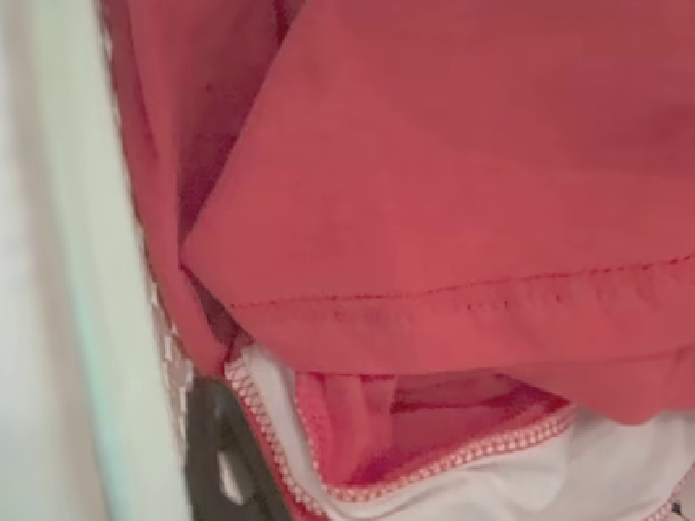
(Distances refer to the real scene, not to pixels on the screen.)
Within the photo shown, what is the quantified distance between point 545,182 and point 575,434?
0.07 meters

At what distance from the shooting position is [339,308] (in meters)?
0.15

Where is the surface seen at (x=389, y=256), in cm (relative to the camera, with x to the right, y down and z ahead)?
(0.7, -0.1, 14.9)

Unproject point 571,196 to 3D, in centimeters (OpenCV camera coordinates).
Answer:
(3.8, -1.1, 14.9)

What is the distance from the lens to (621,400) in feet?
0.57

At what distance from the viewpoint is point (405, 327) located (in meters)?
0.15

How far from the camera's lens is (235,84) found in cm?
15.9

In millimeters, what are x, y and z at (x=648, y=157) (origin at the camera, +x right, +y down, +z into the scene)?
(49, -17, 146)

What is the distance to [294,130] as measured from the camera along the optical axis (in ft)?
0.45

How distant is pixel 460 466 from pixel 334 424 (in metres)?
0.03

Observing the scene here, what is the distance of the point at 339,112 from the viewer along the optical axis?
0.14 metres

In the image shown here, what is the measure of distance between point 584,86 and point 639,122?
0.039ft

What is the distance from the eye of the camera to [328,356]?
0.15 m

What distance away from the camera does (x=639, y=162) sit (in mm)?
146

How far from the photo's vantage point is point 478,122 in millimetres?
140
